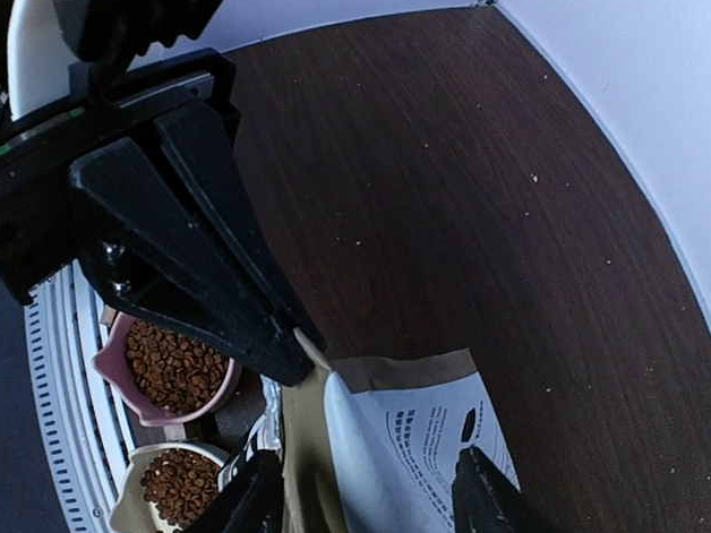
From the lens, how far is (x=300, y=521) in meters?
0.090

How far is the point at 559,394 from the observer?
0.345 m

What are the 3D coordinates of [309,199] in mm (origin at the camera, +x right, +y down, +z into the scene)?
(-50, -72, 410)

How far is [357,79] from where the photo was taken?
0.475 metres

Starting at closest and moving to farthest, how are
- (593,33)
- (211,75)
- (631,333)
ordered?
1. (211,75)
2. (631,333)
3. (593,33)

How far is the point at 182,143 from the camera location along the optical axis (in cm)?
9.3

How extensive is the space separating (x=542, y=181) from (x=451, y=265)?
0.572 feet

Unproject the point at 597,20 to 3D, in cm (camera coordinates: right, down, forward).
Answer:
(35.8, -36.5, 41.0)

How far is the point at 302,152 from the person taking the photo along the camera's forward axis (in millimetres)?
431

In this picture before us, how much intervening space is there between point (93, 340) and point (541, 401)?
477mm

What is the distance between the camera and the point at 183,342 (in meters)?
0.305

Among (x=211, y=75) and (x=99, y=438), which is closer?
(x=211, y=75)

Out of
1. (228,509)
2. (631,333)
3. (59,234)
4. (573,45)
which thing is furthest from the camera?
(573,45)

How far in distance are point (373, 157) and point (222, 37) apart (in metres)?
0.323

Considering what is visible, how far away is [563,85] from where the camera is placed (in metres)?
0.498

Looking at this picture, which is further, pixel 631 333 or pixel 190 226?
pixel 631 333

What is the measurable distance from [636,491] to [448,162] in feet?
1.490

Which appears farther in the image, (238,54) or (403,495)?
(238,54)

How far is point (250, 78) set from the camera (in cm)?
47.4

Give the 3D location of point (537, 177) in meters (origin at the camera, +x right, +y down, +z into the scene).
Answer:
(0.225, -0.111, 0.432)

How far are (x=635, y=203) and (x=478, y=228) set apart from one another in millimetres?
259

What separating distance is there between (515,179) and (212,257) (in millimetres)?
420

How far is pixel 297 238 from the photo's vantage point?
39.4 cm
